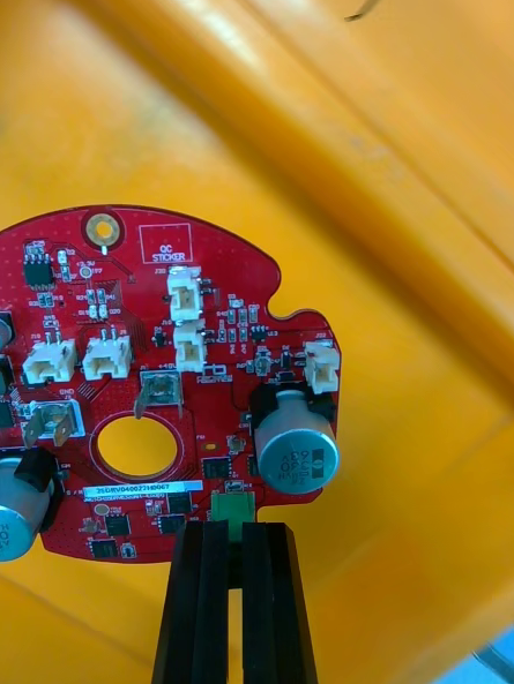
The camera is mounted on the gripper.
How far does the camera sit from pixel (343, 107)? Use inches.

5.0 inches

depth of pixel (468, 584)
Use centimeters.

21.0 centimeters

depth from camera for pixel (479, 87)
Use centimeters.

18.6 centimeters

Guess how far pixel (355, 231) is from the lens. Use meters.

0.189 meters

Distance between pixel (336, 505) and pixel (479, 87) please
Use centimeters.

21.1 centimeters

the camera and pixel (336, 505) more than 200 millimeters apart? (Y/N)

Y

